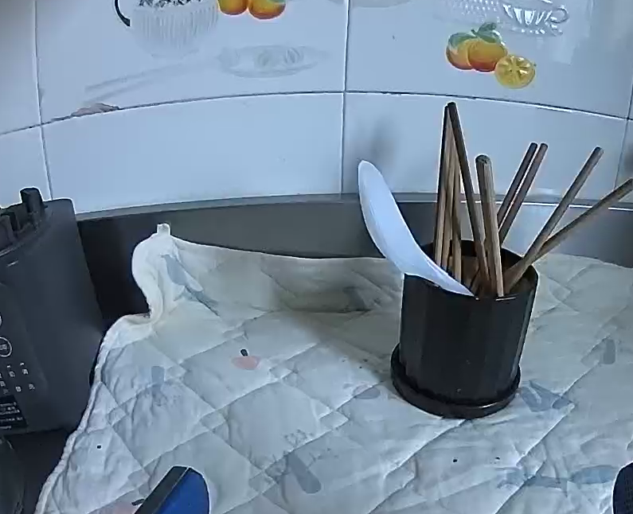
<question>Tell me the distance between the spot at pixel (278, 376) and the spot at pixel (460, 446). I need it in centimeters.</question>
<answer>16.5 cm</answer>
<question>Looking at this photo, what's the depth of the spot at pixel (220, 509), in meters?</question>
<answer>0.285 m</answer>
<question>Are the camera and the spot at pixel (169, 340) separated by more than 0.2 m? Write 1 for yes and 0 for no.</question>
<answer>1</answer>
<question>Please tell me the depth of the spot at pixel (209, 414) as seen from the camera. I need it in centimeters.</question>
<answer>36.9 cm</answer>
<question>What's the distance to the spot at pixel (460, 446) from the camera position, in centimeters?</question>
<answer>32.4 cm</answer>
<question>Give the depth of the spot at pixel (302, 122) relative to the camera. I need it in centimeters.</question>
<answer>47.6 cm</answer>
